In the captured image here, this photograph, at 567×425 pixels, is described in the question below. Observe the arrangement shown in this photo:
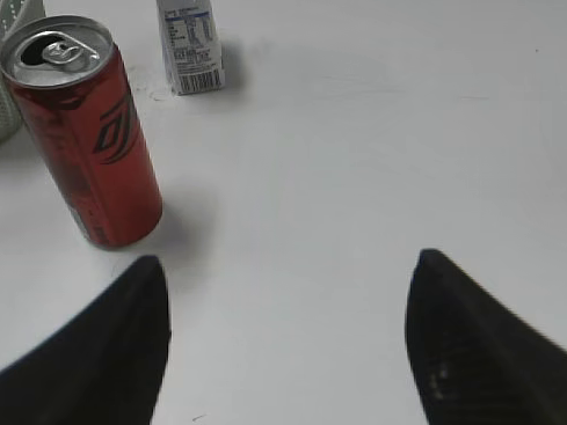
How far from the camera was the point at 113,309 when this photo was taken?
0.096 metres

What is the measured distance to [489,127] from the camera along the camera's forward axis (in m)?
0.426

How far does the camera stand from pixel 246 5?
52.5cm

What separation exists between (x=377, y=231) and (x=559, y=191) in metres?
0.131

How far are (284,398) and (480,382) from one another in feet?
0.797

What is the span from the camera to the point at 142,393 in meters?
0.105

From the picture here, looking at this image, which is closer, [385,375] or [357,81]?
[385,375]

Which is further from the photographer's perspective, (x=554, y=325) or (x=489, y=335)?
(x=554, y=325)

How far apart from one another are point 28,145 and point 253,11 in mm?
231

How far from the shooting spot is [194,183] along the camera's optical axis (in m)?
0.400

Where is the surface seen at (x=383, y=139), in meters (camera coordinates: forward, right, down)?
(0.421, 0.075, -0.055)

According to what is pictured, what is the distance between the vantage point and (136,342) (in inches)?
3.95

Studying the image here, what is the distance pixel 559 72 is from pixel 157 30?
345mm

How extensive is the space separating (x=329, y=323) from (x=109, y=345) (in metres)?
0.257

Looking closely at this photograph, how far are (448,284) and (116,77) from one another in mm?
223

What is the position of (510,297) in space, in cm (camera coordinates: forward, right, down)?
(34.3, 13.6, 5.1)

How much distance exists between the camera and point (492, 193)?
38.9cm

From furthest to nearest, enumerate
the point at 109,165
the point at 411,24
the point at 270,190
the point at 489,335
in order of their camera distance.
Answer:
the point at 411,24
the point at 270,190
the point at 109,165
the point at 489,335

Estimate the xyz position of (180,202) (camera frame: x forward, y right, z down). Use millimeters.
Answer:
(390, -70, -7)

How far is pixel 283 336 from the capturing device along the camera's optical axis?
332 millimetres

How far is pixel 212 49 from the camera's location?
422mm

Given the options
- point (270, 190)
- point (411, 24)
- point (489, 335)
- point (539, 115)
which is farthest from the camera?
point (411, 24)

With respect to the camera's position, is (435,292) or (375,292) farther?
(375,292)
